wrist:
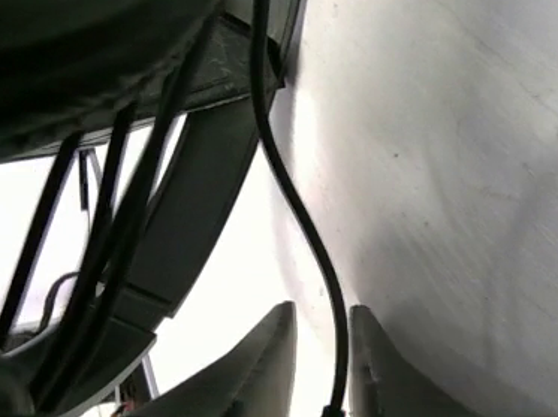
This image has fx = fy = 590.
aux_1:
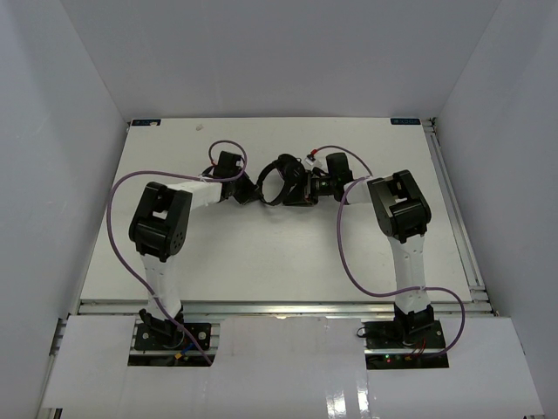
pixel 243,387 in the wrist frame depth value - 3.5 in
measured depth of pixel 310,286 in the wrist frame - 7.3 in
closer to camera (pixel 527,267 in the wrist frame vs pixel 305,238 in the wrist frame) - Pixel 527,267 in the wrist frame
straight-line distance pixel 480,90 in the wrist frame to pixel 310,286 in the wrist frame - 3.8 in
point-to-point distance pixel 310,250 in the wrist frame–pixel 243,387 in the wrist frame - 3.8 in
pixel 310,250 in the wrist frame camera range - 7.2 in
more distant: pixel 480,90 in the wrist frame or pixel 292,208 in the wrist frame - Pixel 292,208 in the wrist frame
